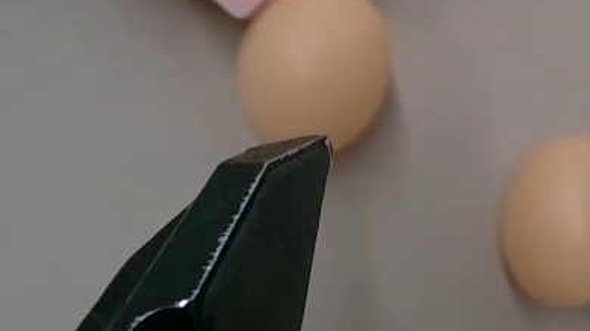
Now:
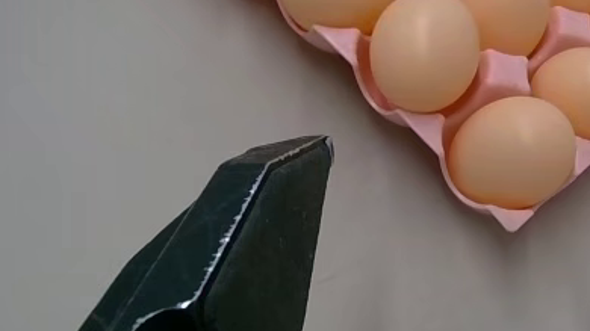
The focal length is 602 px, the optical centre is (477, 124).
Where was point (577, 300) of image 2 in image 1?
hidden
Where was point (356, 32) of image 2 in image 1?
out of view
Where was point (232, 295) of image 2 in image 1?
on the gripper
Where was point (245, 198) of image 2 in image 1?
on the gripper
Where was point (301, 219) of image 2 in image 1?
on the gripper
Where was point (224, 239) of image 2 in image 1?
on the gripper
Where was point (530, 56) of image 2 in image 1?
out of view
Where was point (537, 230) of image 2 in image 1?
hidden
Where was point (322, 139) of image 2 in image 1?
on the gripper
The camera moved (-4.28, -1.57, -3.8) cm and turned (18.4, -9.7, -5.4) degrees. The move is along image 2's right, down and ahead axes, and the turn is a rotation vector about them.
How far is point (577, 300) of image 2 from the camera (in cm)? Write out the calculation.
Same point in image 1: hidden, so can't triangulate
Depth by eye ≈ 21.3 cm
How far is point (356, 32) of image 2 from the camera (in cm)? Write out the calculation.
Same point in image 1: out of view, so can't triangulate
Depth by eye ≈ 21.9 cm
